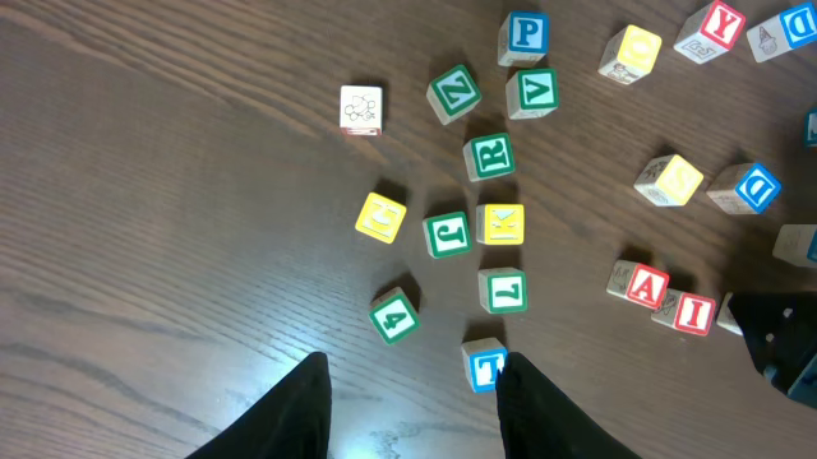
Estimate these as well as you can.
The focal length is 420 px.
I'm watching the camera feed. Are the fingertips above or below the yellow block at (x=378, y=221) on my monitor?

Below.

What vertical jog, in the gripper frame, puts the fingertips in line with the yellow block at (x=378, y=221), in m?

0.057m down.

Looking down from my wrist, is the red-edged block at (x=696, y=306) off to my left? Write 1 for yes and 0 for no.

0

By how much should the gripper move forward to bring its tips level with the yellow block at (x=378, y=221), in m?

0.207m.

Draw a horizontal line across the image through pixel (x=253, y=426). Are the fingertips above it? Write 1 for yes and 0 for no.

1.

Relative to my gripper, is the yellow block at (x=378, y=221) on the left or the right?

Left.

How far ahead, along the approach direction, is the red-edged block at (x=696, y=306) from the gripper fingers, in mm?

195mm.

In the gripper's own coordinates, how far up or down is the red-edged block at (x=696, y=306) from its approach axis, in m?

0.125m down.

